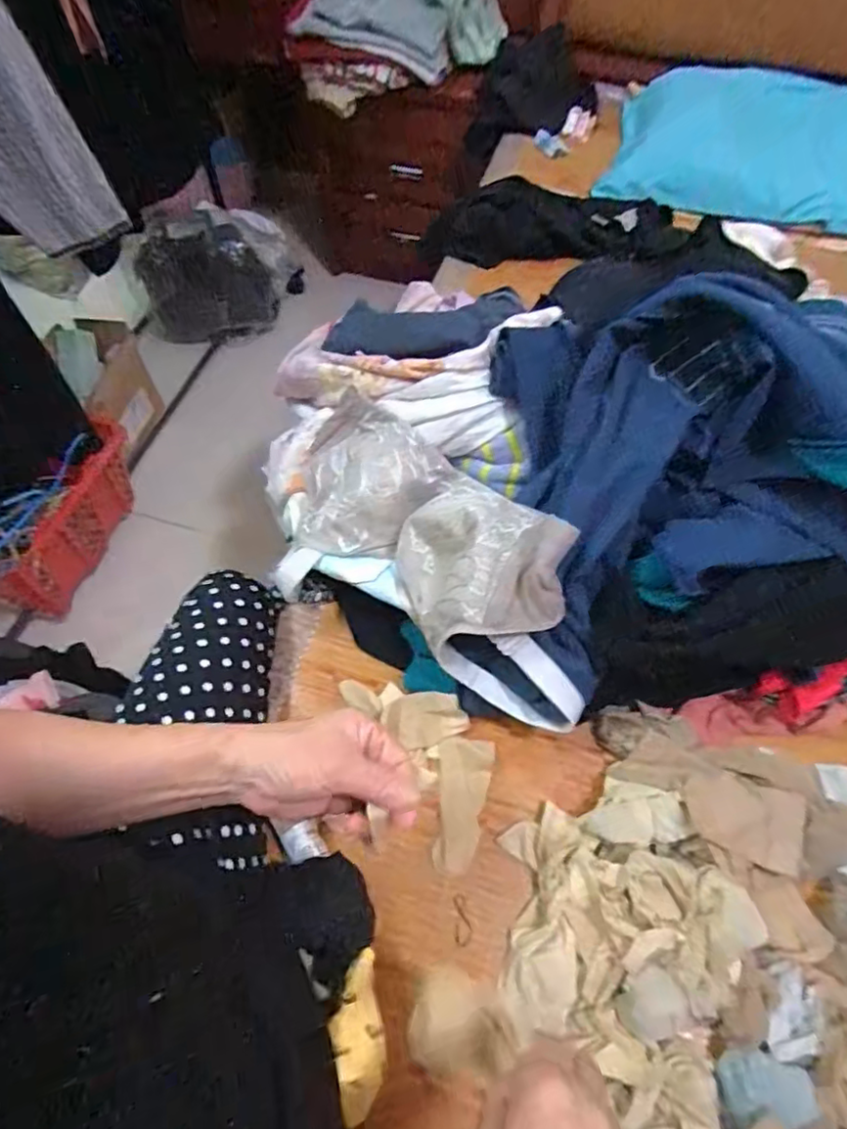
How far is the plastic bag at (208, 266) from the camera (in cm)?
152.4
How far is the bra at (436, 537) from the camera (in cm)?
59.8
